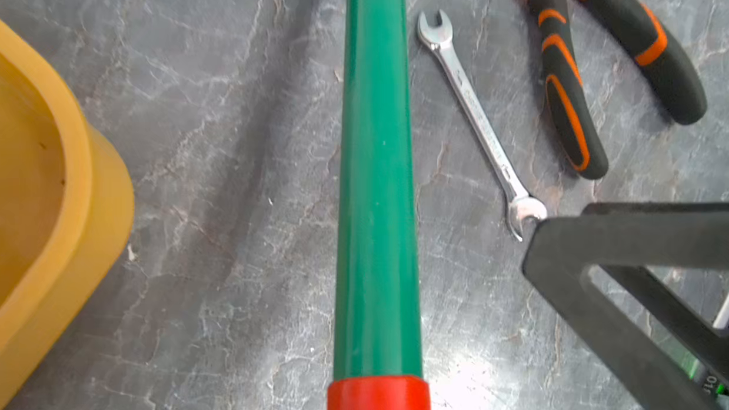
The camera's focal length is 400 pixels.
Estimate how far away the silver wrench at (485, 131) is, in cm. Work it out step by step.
True size ≈ 12.5 cm
Endpoints: (430, 14), (527, 218)
Apparent size = √((527 − 430)² + (218 − 14)²) = 226 px
Distance from the camera = focal length × true size / apparent size = 400 × 12.5 / 226 = 22.1 cm
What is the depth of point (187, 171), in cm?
20.6
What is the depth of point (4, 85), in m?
0.19
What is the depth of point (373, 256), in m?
0.10
